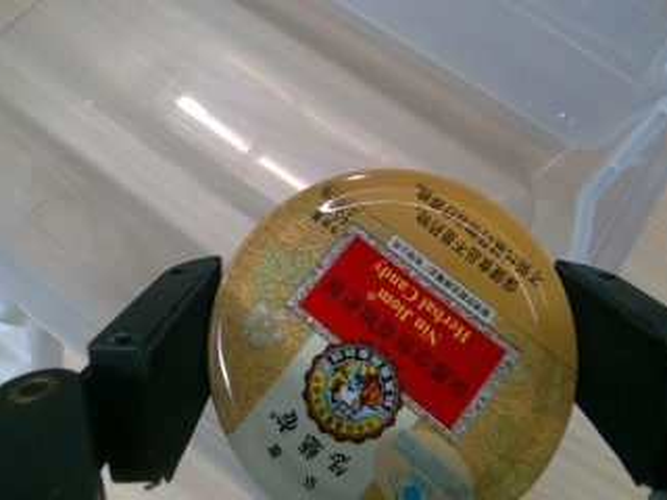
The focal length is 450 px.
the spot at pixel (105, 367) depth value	6.3 cm
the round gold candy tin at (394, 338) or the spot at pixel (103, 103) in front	the round gold candy tin at (394, 338)
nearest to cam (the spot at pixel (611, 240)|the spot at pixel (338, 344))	the spot at pixel (338, 344)
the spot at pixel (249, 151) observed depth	24.5 cm
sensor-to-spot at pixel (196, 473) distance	20.0 cm
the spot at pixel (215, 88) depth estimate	25.5 cm
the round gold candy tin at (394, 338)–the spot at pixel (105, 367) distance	4.5 cm
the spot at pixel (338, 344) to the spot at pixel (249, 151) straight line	18.6 cm
